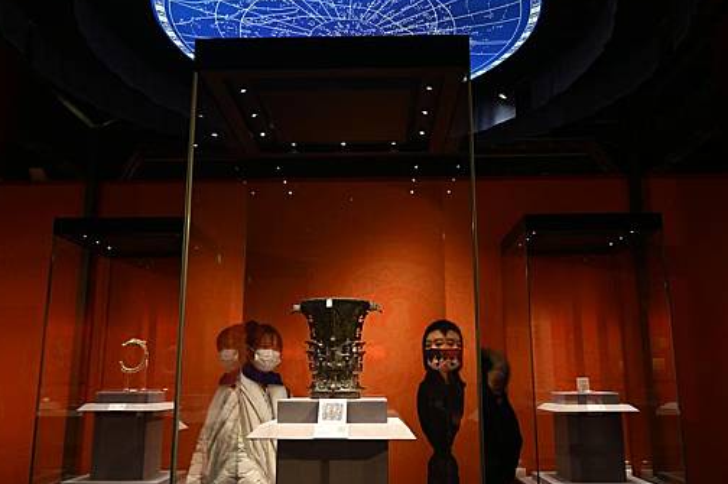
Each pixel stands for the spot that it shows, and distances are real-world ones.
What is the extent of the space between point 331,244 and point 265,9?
44.2 inches

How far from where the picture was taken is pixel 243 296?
2664 mm

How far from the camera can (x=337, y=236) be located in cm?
276

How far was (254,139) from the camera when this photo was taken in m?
2.82

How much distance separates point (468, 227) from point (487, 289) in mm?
1384

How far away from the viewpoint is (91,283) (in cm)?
370

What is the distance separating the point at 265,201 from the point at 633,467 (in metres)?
2.36

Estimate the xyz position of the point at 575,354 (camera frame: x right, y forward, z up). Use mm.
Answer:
(1213, 3530, -647)

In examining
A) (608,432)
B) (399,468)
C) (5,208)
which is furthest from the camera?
(5,208)

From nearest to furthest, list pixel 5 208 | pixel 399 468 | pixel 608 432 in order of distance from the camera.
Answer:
1. pixel 399 468
2. pixel 608 432
3. pixel 5 208

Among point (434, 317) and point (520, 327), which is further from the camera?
point (520, 327)

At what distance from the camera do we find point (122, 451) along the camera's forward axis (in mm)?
3254

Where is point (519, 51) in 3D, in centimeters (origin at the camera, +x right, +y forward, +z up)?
(94, 374, 116)

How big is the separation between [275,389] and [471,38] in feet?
6.47

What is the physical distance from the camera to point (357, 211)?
2.77 m

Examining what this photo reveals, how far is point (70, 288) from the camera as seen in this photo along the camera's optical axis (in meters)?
3.66

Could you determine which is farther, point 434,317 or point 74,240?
point 74,240

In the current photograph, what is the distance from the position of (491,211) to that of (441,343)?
1758 millimetres

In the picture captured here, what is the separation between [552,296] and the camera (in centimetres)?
353

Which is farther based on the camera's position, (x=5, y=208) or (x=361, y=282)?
(x=5, y=208)

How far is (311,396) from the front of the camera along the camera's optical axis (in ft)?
8.13

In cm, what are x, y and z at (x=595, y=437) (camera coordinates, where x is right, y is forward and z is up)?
(122, 325, -103)

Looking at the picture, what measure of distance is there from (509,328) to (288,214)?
5.80 ft
